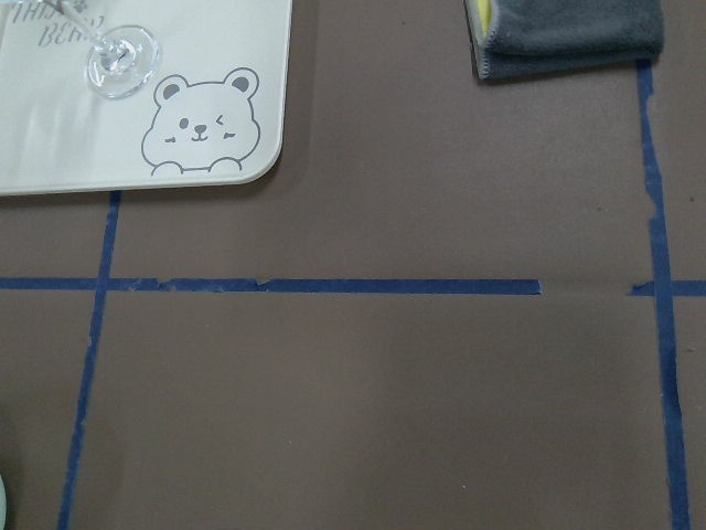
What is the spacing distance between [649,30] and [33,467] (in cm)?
53.6

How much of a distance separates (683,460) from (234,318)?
0.297 meters

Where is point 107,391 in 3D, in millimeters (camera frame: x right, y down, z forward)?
(-183, 95, 378)

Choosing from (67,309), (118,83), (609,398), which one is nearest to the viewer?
(609,398)

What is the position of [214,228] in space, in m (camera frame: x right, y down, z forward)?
(-0.107, -0.027, 0.391)

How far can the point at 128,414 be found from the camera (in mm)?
370

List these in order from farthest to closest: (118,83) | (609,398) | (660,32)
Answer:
(118,83) → (660,32) → (609,398)

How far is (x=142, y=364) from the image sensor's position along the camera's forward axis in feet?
1.236

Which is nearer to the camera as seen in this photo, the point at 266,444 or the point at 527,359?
the point at 527,359

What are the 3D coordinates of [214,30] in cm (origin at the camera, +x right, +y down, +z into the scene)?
(-11.9, -19.8, 43.4)

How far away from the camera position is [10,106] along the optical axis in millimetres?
461

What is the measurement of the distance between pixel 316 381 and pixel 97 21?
15.12 inches

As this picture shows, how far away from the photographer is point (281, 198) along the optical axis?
385mm

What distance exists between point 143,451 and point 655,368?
1.123ft

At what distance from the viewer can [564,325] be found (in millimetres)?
323

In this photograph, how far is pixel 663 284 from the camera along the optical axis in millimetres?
316

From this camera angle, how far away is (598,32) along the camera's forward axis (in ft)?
1.142

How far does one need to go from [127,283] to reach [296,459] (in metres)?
0.188

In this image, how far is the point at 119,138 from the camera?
427 millimetres

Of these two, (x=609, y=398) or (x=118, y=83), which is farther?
(x=118, y=83)

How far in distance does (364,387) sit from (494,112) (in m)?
0.214

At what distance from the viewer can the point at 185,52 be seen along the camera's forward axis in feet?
1.425
